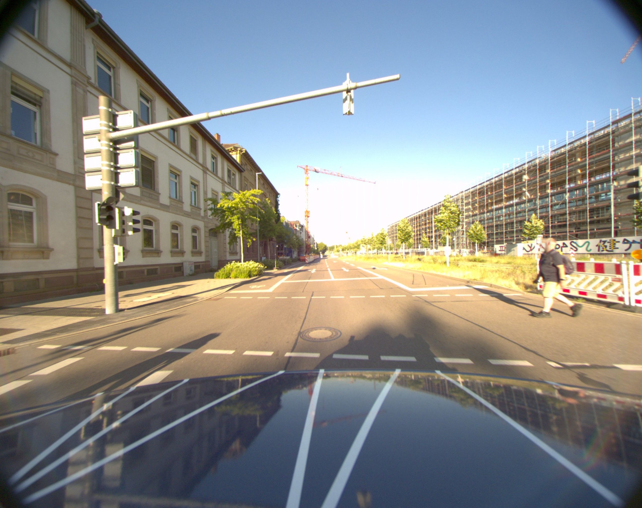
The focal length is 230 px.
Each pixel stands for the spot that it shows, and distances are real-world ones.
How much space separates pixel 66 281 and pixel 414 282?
1498 centimetres

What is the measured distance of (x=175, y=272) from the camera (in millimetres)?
15794

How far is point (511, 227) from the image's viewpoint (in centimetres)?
5464

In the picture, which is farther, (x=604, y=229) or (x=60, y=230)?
(x=604, y=229)

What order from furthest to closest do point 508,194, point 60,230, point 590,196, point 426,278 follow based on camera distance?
point 508,194 → point 590,196 → point 426,278 → point 60,230

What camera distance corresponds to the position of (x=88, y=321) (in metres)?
6.24

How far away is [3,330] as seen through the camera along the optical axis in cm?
541

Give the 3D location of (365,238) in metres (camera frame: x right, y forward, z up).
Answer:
(10.85, 56.89, 4.67)

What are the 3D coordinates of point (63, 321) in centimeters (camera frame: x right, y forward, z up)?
(-709, 616, -178)

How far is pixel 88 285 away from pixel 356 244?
200 ft

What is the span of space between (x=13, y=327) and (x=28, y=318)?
856 millimetres

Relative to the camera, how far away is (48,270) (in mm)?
8340

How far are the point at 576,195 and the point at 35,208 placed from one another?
65.2 metres

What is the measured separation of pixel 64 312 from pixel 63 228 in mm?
4119

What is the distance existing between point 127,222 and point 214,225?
600 inches

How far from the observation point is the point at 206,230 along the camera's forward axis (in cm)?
1966

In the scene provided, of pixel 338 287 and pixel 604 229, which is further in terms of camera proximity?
pixel 604 229

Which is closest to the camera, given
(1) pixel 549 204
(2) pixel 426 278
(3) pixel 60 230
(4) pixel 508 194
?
(3) pixel 60 230

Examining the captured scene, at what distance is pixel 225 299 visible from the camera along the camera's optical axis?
9.07 meters

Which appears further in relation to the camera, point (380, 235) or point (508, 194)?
point (508, 194)

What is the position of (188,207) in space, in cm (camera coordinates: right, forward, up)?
(-1027, 1728, 375)

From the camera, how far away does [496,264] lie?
2256 cm

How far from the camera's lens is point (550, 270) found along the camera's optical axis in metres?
4.70
